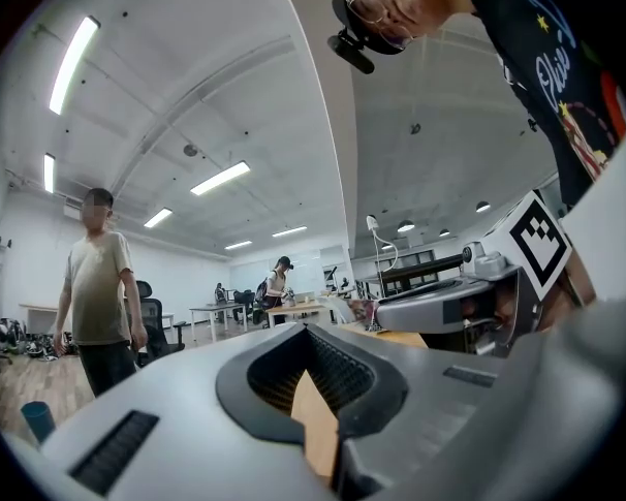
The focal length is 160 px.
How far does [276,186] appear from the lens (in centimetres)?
385.8

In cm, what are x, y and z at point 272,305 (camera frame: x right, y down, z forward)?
(-62.2, 84.6, 226.8)

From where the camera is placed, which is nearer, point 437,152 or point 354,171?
point 354,171

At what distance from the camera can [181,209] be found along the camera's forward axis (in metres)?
3.684

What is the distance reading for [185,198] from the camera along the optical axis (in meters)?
3.336

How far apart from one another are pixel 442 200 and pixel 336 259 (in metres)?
4.675

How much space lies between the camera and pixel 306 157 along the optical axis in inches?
120.52

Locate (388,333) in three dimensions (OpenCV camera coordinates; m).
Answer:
(0.315, 0.340, 0.568)

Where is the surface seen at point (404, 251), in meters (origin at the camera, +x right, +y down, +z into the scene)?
(3.741, 0.047, 5.908)

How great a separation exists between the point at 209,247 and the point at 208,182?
414.4 cm

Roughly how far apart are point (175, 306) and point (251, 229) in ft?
12.935

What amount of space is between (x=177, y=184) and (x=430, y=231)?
871.6 centimetres

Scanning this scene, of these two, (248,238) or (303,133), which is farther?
(248,238)

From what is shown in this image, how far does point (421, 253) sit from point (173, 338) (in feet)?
26.650

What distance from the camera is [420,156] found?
116.44 inches

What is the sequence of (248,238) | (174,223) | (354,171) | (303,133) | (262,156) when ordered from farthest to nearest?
(248,238), (174,223), (262,156), (303,133), (354,171)

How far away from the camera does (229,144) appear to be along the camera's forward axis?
2297 millimetres

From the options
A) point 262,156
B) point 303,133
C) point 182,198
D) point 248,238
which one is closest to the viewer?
point 303,133

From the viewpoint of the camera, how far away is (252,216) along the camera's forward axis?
200.20 inches

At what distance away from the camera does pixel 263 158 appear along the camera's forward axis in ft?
9.420

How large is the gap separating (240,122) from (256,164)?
1.075 meters

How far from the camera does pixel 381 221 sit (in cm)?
622.9

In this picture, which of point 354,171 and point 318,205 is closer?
point 354,171
